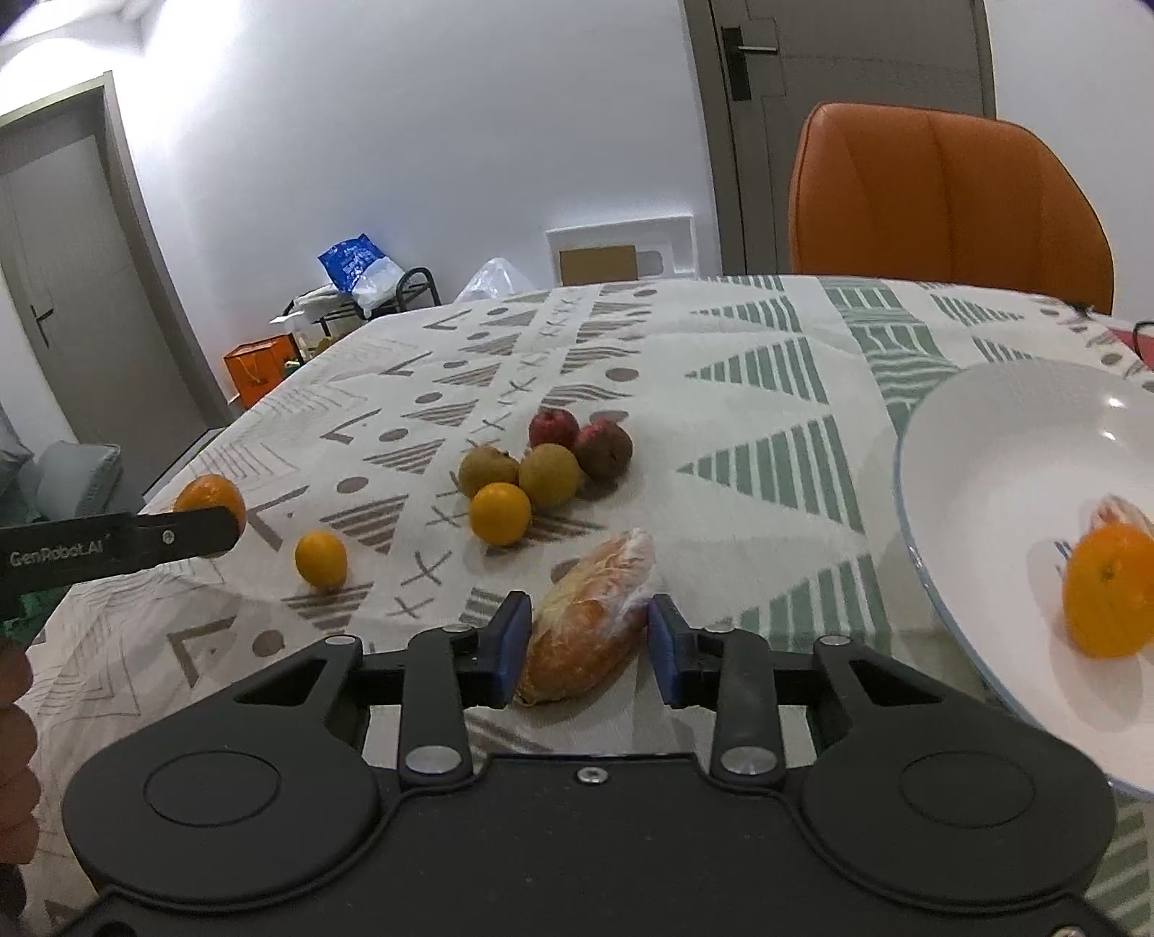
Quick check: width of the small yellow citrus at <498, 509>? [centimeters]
roughly 2.4 cm
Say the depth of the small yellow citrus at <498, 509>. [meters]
roughly 0.205 m
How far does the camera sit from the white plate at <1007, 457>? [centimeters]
roughly 17.7 cm
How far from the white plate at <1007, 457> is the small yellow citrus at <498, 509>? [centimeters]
roughly 21.3 cm
